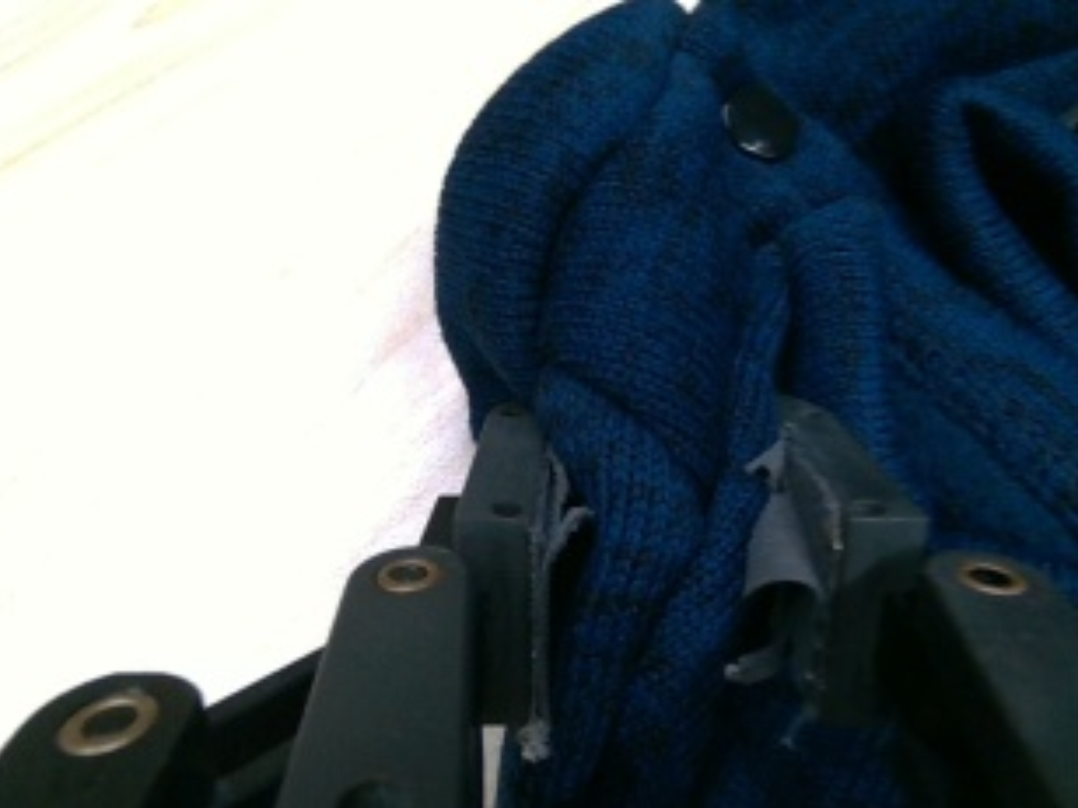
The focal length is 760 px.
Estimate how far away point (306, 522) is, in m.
0.115
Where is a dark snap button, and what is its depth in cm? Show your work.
Position in the image: (761, 120)
Endpoints: (732, 97), (789, 153)
Apparent size = sqrt((789 - 732)**2 + (153 - 97)**2) = 80 px
True size ~ 1.0 cm
Depth = focal length * true size / apparent size = 760 * 1.0 / 80 = 9.5 cm
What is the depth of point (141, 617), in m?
0.109
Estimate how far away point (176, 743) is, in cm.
5.4
